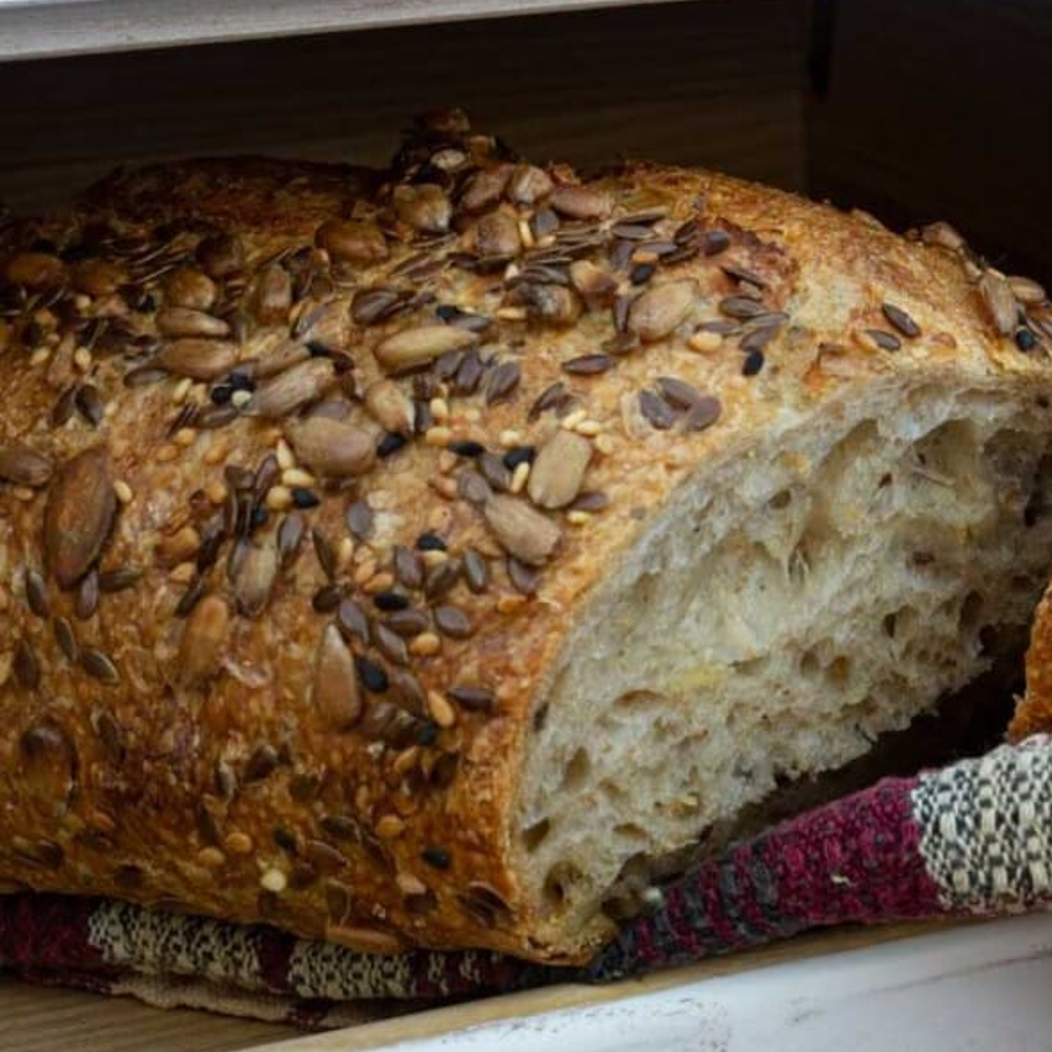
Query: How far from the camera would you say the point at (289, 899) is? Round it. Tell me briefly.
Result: 49 centimetres or so.
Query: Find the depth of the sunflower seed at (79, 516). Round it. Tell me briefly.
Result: Somewhere near 49 centimetres.
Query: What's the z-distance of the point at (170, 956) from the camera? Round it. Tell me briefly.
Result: Roughly 51 centimetres from the viewpoint.
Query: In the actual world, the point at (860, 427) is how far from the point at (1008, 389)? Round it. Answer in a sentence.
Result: It's about 2 centimetres.
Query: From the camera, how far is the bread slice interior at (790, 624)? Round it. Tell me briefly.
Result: About 49 centimetres from the camera.
